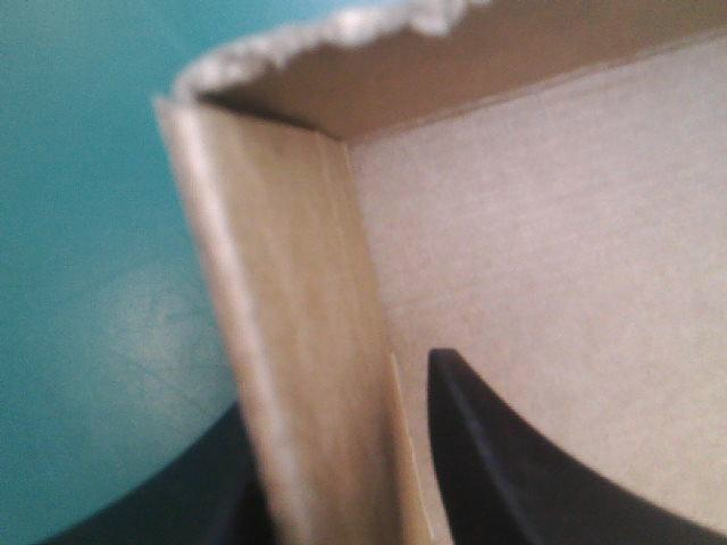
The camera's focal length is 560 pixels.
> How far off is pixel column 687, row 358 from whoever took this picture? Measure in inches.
6.1 in.
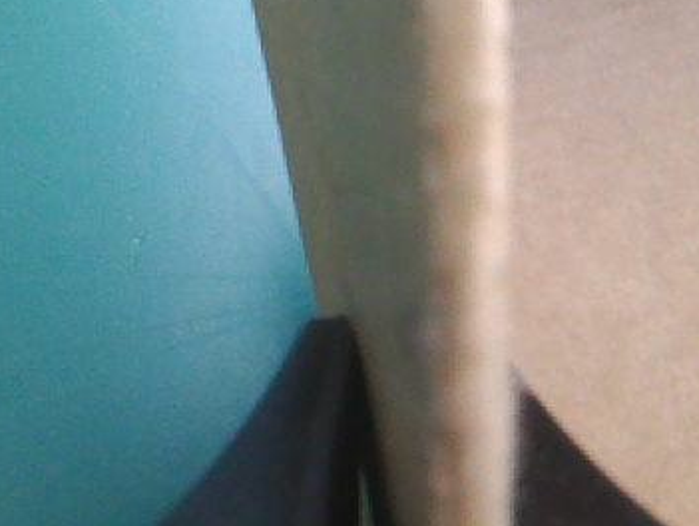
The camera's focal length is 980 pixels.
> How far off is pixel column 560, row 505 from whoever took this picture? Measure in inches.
3.1 in.
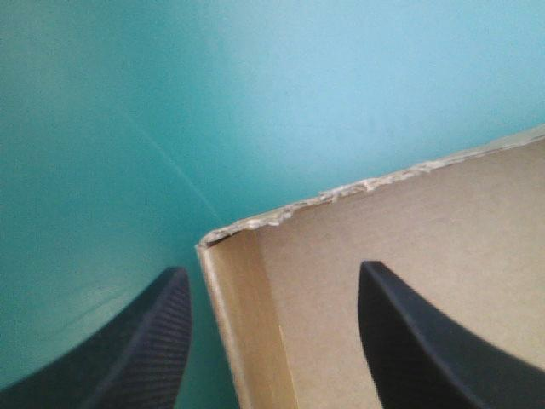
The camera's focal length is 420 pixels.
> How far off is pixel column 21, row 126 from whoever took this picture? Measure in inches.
9.8 in.
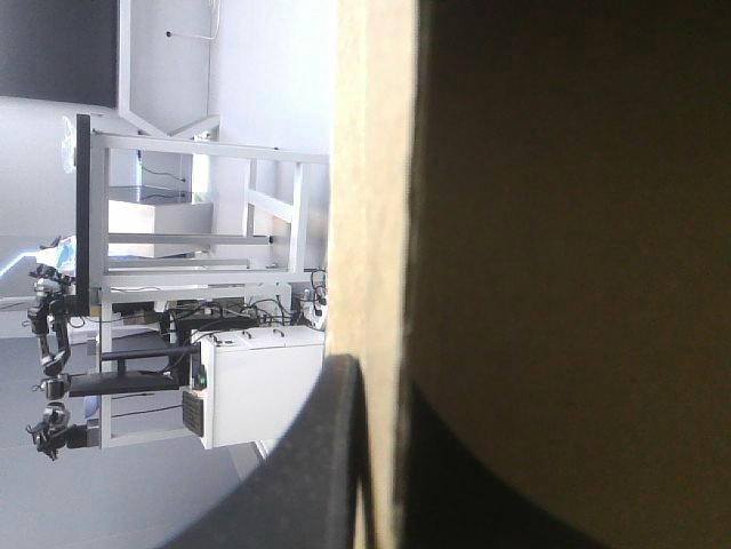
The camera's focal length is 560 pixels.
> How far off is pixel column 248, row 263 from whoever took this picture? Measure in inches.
120.0 in.
